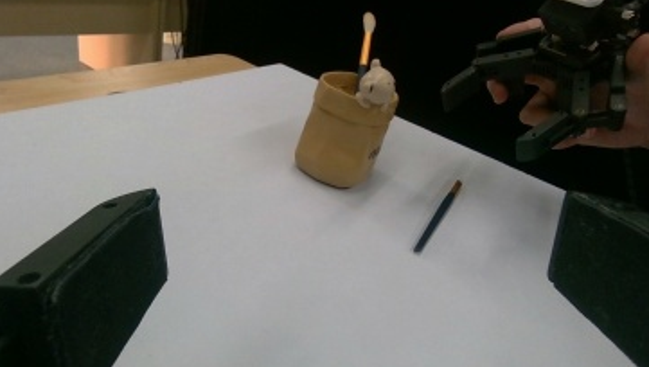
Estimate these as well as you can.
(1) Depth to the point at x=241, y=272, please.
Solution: 8.9 in
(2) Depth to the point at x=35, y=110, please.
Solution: 12.2 in
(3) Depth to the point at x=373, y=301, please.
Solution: 9.3 in
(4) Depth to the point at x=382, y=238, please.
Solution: 11.5 in
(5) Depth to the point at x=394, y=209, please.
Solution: 13.1 in
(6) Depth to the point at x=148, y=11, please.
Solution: 65.9 in
